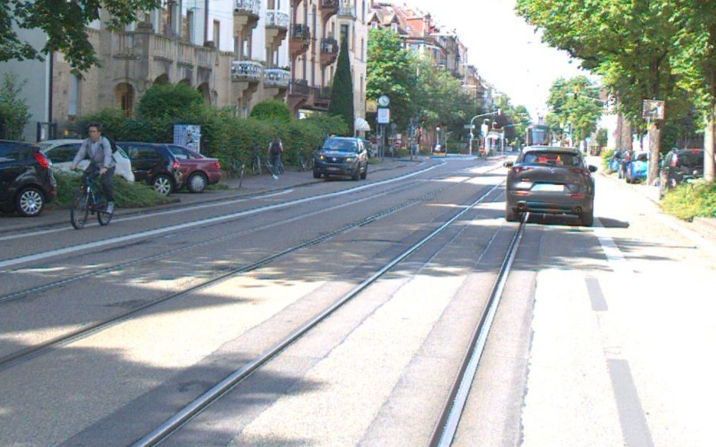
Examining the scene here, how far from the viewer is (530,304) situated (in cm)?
1224

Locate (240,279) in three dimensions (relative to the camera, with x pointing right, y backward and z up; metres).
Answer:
(-1.27, -13.67, -0.58)

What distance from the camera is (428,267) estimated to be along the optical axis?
15754 millimetres

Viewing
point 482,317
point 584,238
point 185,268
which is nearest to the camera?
point 482,317

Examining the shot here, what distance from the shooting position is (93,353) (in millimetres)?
8724

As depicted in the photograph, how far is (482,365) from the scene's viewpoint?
879 cm

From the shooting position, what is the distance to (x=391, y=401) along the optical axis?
747 centimetres

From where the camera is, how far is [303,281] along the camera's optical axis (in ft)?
44.5

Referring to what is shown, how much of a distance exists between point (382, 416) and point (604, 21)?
2048 inches

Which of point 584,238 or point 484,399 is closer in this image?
point 484,399

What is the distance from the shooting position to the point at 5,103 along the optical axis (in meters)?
44.2

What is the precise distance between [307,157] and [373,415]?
5339 centimetres

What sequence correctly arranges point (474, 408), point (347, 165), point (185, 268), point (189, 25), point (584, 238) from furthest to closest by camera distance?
point (189, 25), point (347, 165), point (584, 238), point (185, 268), point (474, 408)

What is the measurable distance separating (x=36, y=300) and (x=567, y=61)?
2611 inches

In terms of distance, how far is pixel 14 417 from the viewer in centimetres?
666

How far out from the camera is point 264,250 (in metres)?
17.4

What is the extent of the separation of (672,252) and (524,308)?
830 cm

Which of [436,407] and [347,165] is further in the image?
[347,165]

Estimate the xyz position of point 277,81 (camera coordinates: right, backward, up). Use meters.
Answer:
(-5.09, -78.90, 8.56)

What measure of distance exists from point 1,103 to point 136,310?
3507cm

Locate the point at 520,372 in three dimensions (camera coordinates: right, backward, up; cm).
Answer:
(108, -850, -94)

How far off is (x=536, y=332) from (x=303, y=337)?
1.96 metres

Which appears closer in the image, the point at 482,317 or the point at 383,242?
the point at 482,317
